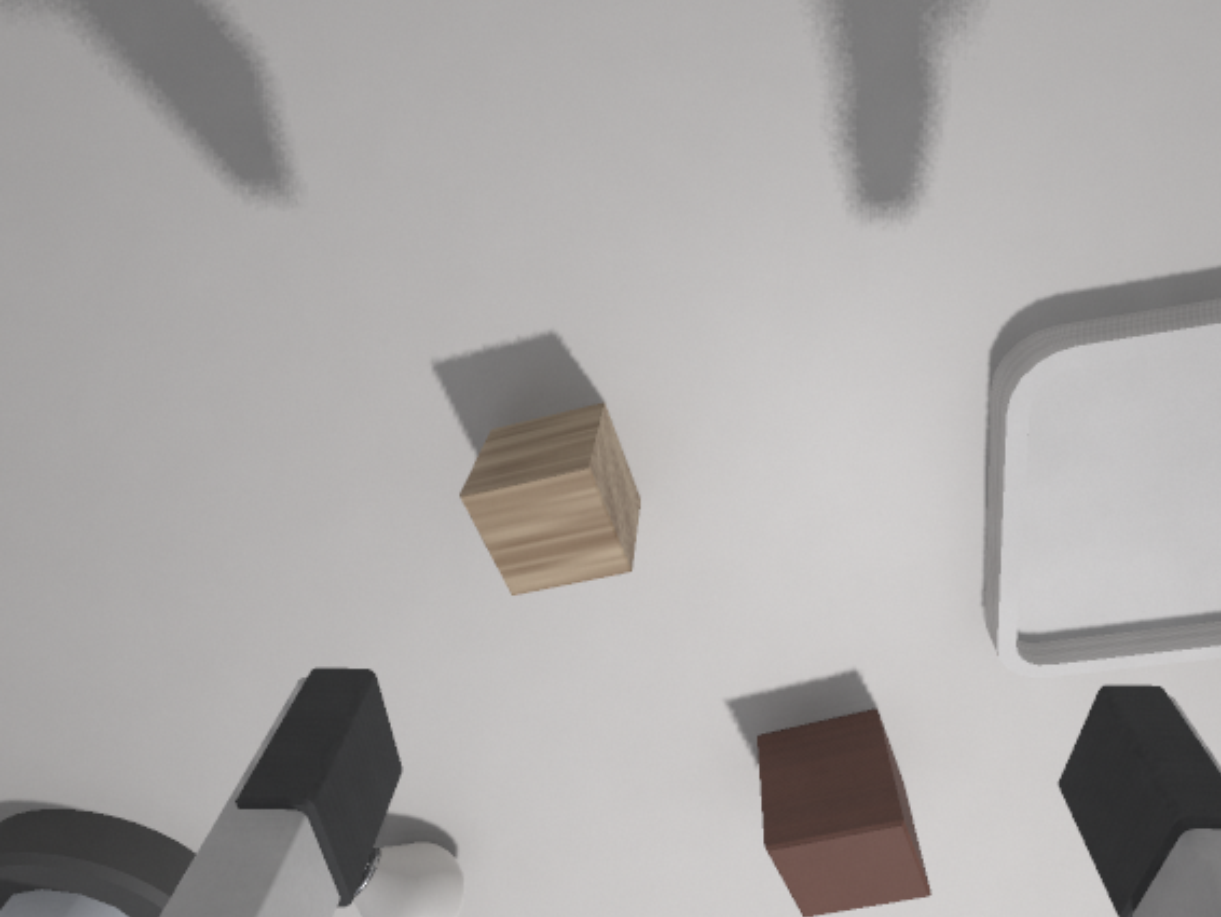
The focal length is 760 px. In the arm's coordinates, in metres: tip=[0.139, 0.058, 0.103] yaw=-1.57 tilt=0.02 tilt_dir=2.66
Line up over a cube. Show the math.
Cube: pixel (555, 501)
Going straight down, the gripper lands at: (722, 419)
Offset right in the picture ≈ -0.038 m
Offset up in the picture ≈ -0.005 m
Picture right, in the arm's axes = (cos(yaw), sin(yaw)) = (cos(-1.57), sin(-1.57)) = (0.001, -1.000)
Picture up, in the arm's axes = (-sin(yaw), cos(yaw)) = (1.000, 0.001)
Move = offset right · picture right + offset up · picture up = -0.038 · (0.001, -1.000) + (-0.005) · (1.000, 0.001) = (-0.005, 0.038) m
Goal = tip + move = (0.139, 0.058) + (-0.005, 0.038) = (0.134, 0.096) m
Distance to move = √((-0.005)² + 0.038²) = 0.038 m
Lined up to begin with (within 0.02 m)? 0.038 ≥ 0.02, so no
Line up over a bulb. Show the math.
Bulb: pixel (410, 894)
Going straight down, the gripper lands at: (722, 419)
Offset right in the picture ≈ -0.102 m
Offset up in the picture ≈ -0.179 m
Picture right, in the arm's axes = (cos(yaw), sin(yaw)) = (cos(-1.57), sin(-1.57)) = (0.001, -1.000)
Picture up, in the arm's axes = (-sin(yaw), cos(yaw)) = (1.000, 0.001)
Move = offset right · picture right + offset up · picture up = -0.102 · (0.001, -1.000) + (-0.179) · (1.000, 0.001) = (-0.179, 0.102) m
Goal = tip + move = (0.139, 0.058) + (-0.179, 0.102) = (-0.040, 0.160) m
Distance to move = √((-0.179)² + 0.102²) = 0.206 m
Lined up to begin with (within 0.02 m)? 0.206 ≥ 0.02, so no
